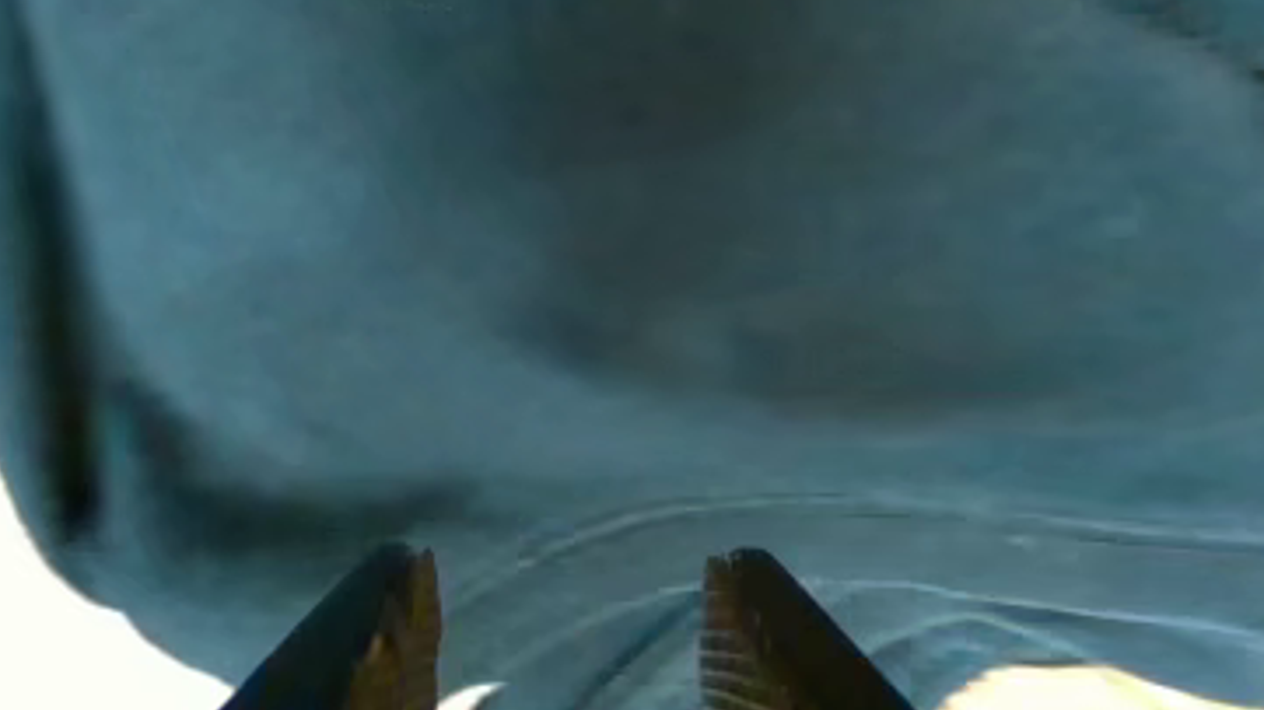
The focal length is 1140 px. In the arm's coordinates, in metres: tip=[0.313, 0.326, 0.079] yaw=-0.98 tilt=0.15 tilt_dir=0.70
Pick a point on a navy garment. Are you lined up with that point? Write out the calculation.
Navy garment: at (593, 92)
Going straight down, the gripper lands at: (575, 279)
Offset right in the picture ≈ 0.002 m
Offset up in the picture ≈ 0.029 m
Picture right, in the arm's axes = (cos(yaw), sin(yaw)) = (cos(-0.98), sin(-0.98)) = (0.557, -0.830)
Picture up, in the arm's axes = (-sin(yaw), cos(yaw)) = (0.830, 0.557)
Move = offset right · picture right + offset up · picture up = 0.002 · (0.557, -0.830) + 0.029 · (0.830, 0.557) = (0.025, 0.014) m
Goal = tip + move = (0.313, 0.326) + (0.025, 0.014) = (0.338, 0.340) m
Distance to move = √(0.025² + 0.014²) = 0.029 m
Lined up (within 0.02 m)? 0.029 ≥ 0.02, so no
